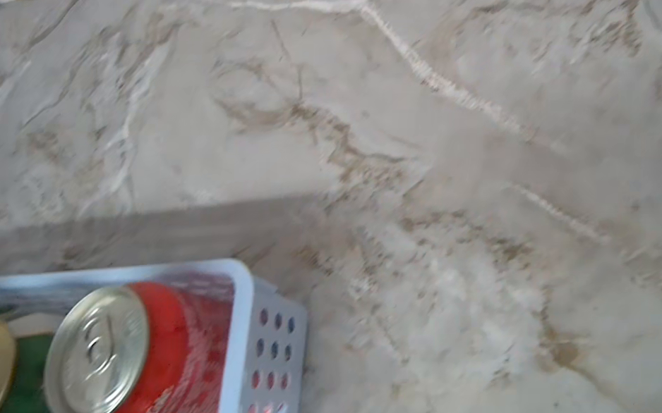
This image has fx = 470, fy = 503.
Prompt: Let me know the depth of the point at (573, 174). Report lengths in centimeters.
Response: roughly 26.5 cm

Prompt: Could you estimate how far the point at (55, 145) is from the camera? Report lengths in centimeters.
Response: roughly 51.2 cm

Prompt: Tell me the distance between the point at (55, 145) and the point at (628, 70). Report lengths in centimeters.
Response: roughly 50.3 cm

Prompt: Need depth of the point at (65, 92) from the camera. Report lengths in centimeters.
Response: roughly 53.8 cm

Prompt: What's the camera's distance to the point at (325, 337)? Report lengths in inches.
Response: roughly 12.2 in

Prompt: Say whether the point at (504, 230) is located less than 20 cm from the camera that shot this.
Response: no

